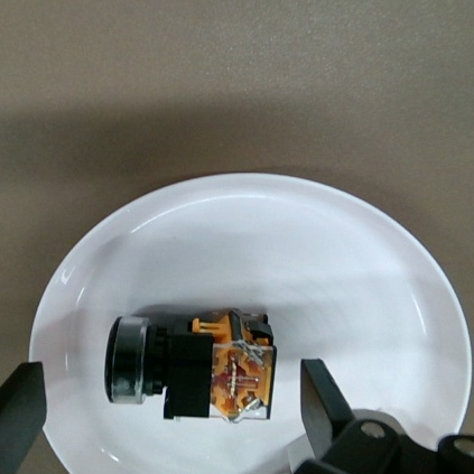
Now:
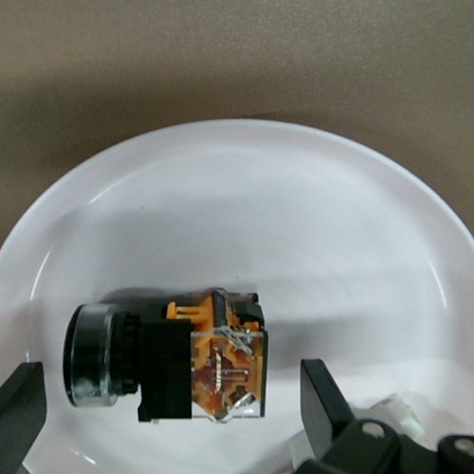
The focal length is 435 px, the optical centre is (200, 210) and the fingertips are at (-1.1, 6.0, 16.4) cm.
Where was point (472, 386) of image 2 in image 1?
[445, 402]
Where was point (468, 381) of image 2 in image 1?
[442, 398]
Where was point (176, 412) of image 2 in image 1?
[196, 411]
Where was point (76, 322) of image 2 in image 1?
[117, 331]
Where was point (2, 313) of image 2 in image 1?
[52, 321]
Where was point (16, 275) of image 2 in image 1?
[65, 290]
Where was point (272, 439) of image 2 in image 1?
[273, 444]
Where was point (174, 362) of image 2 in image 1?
[197, 368]
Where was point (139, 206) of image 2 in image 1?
[172, 237]
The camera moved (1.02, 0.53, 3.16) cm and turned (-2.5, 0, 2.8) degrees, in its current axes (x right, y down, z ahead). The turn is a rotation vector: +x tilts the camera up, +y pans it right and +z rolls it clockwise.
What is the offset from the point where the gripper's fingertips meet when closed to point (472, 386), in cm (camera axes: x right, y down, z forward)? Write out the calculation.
Match in image 1: (445, 402)
Lens distortion: small
Without the rotation = (445, 402) rotated by (2.5, 0, -2.8) degrees = (449, 368)
Shift in x = 449 - 472 = -23 px
Pixels from centre = 449 - 200 = 249 px
Depth = (focal length · move right - pixels from centre · move ahead) / shift = (435 · 1.02 - 249 · 3.16) / (-23) = (443.7 - 786.84) / (-23) = -343.14 / (-23) = 14.9 cm
Right of the camera = (x - centre x) · depth / focal length = (472 - 200) · 14.9 / 435 = 9.3 cm
Down from the camera = (y - centre y) · depth / focal length = (386 - 210) · 14.9 / 435 = 6.0 cm
Offset = (right, down, depth) - fingertips = (9.3, 6.0, 14.9) - (-1.1, 6.0, 16.4) = (10.4, 0.0, -1.5) cm
Would the fingertips close on that exact spot? no
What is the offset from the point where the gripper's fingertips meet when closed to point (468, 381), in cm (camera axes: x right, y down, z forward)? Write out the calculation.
Match in image 1: (442, 398)
Lens distortion: small
Without the rotation = (442, 398) rotated by (2.5, 0, -2.8) degrees = (446, 364)
Shift in x = 446 - 468 = -22 px
Pixels from centre = 446 - 200 = 246 px
Depth = (focal length · move right - pixels from centre · move ahead) / shift = (435 · 1.02 - 246 · 3.16) / (-22) = (443.7 - 777.36) / (-22) = -333.66 / (-22) = 15.2 cm
Right of the camera = (x - centre x) · depth / focal length = (468 - 200) · 15.2 / 435 = 9.4 cm
Down from the camera = (y - centre y) · depth / focal length = (381 - 210) · 15.2 / 435 = 6.0 cm
Offset = (right, down, depth) - fingertips = (9.4, 6.0, 15.2) - (-1.1, 6.0, 16.4) = (10.5, 0.0, -1.2) cm
Would the fingertips close on that exact spot? no
